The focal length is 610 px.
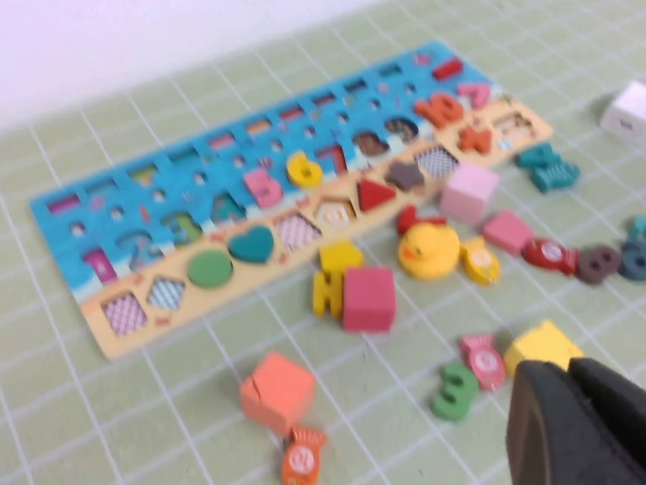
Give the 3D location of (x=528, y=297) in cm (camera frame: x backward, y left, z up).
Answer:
(-48.0, -15.8, -3.8)

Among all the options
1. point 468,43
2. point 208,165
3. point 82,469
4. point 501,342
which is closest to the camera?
point 82,469

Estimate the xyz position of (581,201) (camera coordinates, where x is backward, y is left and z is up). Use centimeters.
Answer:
(-54.6, -22.7, 4.1)

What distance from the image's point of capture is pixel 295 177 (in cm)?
54.2

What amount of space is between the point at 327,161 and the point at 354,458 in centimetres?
27.4

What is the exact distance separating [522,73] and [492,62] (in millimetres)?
35

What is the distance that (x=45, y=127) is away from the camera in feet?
1.942

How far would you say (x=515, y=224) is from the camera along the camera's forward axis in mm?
514

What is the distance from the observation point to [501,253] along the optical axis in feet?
1.662

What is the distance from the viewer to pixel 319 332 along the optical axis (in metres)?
0.453

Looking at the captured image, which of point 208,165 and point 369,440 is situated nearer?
point 369,440

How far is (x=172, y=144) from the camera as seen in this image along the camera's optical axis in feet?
1.891

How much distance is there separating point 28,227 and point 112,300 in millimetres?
113

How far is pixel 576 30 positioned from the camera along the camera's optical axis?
2.356ft

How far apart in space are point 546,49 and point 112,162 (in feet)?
1.582

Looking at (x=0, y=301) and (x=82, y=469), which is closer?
(x=82, y=469)

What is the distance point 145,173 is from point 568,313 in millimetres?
374

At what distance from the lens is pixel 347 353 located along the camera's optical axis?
443mm

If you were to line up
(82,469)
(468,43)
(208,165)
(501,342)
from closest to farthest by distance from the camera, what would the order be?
(82,469), (501,342), (208,165), (468,43)

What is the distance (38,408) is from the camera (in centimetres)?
41.3

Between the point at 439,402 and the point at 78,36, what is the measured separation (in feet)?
1.515

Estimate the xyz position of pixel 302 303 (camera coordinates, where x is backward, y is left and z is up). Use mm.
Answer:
(-469, 18, -42)
